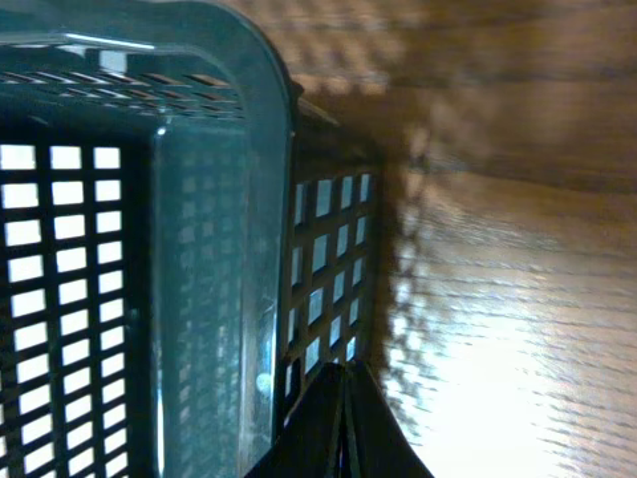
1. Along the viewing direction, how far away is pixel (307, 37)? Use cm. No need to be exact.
15 cm
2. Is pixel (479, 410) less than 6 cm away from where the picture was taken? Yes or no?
no
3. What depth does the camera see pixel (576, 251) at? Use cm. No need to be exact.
12 cm
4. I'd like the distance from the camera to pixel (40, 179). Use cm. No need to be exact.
15 cm
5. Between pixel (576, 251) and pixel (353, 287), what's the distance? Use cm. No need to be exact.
6 cm
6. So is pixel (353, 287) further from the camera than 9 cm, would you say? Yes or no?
yes
